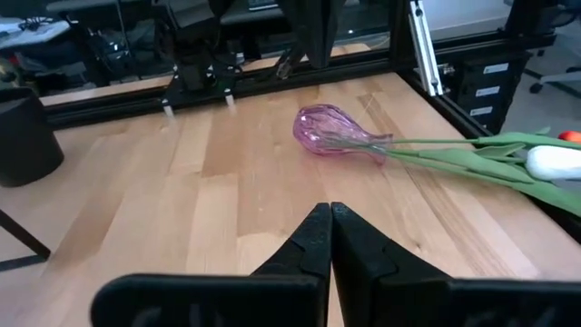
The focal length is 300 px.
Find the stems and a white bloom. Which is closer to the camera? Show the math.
Stems: pixel (472, 155), depth ≈ 30.0 cm
White bloom: pixel (554, 162), depth ≈ 27.0 cm
Depths: 27.0 < 30.0
Closer to the camera: white bloom
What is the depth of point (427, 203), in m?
0.288
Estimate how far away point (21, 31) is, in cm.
163.6
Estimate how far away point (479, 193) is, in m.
0.291
